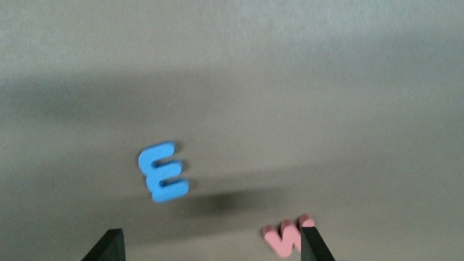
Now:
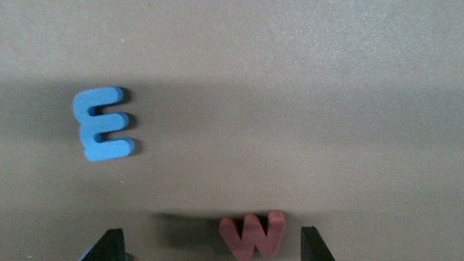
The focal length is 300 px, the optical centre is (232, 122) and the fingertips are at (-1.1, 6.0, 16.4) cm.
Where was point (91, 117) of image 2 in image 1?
[154, 169]
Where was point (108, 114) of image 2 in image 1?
[167, 164]
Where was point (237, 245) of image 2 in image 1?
[279, 246]
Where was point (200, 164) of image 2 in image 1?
[242, 188]
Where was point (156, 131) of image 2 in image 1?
[204, 168]
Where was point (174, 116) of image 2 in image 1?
[217, 155]
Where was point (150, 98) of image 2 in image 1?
[196, 143]
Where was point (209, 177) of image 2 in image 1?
[250, 198]
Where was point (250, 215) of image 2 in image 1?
[285, 221]
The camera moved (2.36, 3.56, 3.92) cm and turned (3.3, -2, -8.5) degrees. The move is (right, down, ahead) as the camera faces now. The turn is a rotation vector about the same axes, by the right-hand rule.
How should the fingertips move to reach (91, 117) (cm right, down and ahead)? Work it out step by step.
Same point in image 1: (154, 169)
Lens distortion: small
With the camera's turn undone = (154, 169) rotated by (-3.3, 2, 8.5) degrees = (157, 175)
Disparity in x = 157 − 91 = 66 px
Pixels from centre = 157 − 232 = -75 px
Depth = (focal length × move right − pixels from centre × move ahead) / disparity = (300 × 2.36 − (-75) × 3.92) / 66 = (708 − (-294)) / 66 = 1002 / 66 = 15.2 cm
Right of the camera = (x − centre x) × depth / focal length = (91 − 232) × 15.2 / 300 = -7.1 cm
Down from the camera = (y − centre y) × depth / focal length = (117 − 122) × 15.2 / 300 = -0.3 cm
Offset = (right, down, depth) − fingertips = (-7.1, -0.3, 15.2) − (-1.1, 6.0, 16.4) = (-6.0, -6.3, -1.2) cm
If I closed now, would that point be between the fingertips? no
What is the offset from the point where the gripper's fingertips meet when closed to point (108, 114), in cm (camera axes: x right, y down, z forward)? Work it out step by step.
Same point in image 1: (167, 164)
Lens distortion: small
With the camera's turn undone = (167, 164) rotated by (-3.3, 2, 8.5) degrees = (171, 172)
Disparity in x = 171 − 108 = 63 px
Pixels from centre = 171 − 232 = -61 px
Depth = (focal length × move right − pixels from centre × move ahead) / disparity = (300 × 2.36 − (-61) × 3.92) / 63 = (708 − (-239.12)) / 63 = 947.12 / 63 = 15.0 cm
Right of the camera = (x − centre x) × depth / focal length = (108 − 232) × 15.0 / 300 = -6.2 cm
Down from the camera = (y − centre y) × depth / focal length = (114 − 122) × 15.0 / 300 = -0.4 cm
Offset = (right, down, depth) − fingertips = (-6.2, -0.4, 15.0) − (-1.1, 6.0, 16.4) = (-5.1, -6.4, -1.4) cm
If I closed now, would that point be between the fingertips? no
